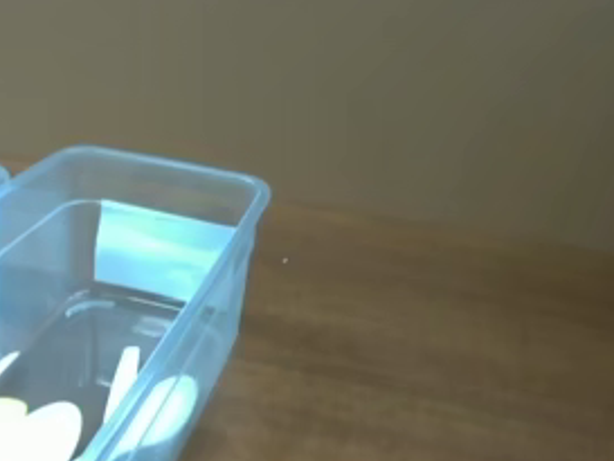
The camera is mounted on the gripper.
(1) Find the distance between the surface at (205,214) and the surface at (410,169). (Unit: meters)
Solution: Just about 0.240 meters.
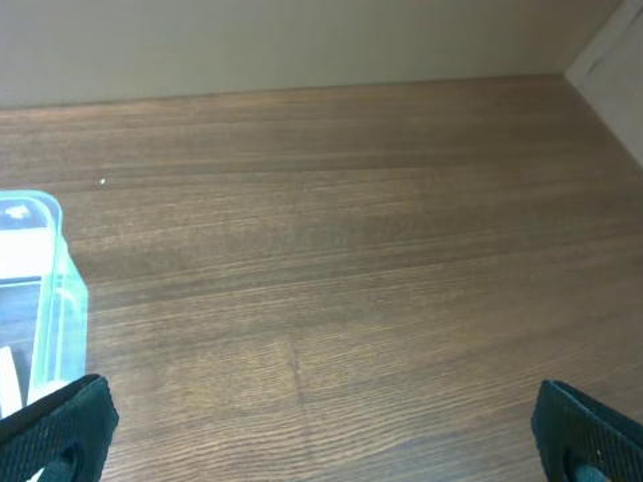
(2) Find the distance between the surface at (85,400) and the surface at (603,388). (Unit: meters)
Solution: Just about 0.413 meters.
